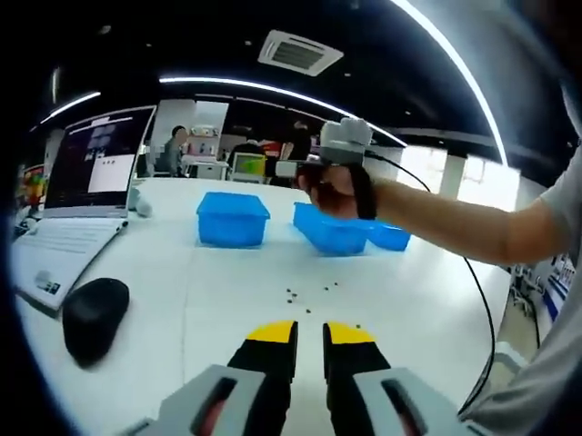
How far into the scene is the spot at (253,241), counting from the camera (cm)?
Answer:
31.6 cm
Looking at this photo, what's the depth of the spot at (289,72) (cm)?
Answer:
232.3 cm
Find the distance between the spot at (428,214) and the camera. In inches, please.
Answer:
8.1 in
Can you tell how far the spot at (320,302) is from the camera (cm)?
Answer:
21.4 cm
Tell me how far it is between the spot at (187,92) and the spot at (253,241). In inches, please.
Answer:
204.1 in
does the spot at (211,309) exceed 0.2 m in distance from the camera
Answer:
no
